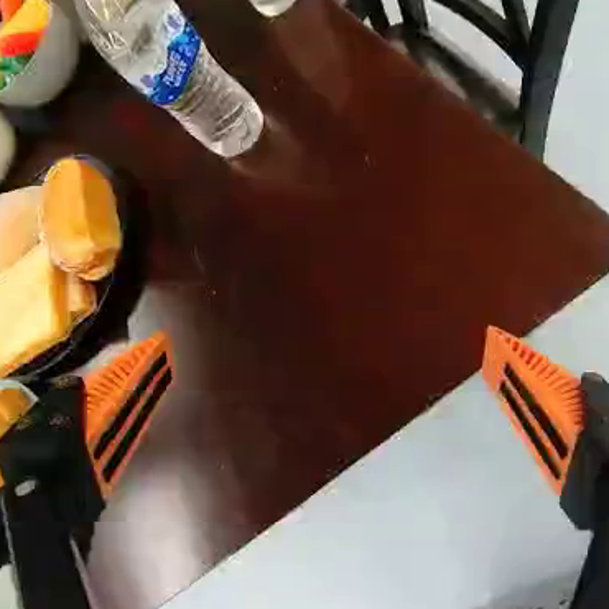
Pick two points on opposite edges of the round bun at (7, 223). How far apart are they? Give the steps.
True size ≈ 8.6 cm
Opposite edges: (7, 193), (7, 269)
Apparent size = 269 − 193 = 76 px
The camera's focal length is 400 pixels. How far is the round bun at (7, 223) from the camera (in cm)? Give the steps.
Depth = focal length × true size / apparent size = 400 × 8.6 / 76 = 45.3 cm
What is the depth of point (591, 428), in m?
0.12
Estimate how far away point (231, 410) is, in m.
0.32
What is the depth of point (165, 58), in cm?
29.3
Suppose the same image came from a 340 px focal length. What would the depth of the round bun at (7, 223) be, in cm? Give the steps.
Depth = focal length × true size / apparent size = 340 × 8.6 / 76 = 38.5 cm
